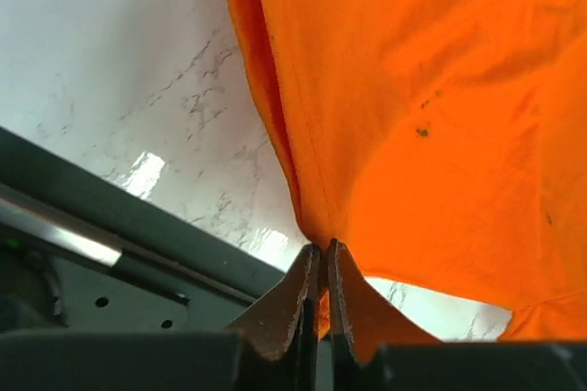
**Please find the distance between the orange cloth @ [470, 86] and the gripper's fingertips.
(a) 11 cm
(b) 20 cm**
(b) 20 cm

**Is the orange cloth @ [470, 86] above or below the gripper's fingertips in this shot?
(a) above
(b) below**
(a) above

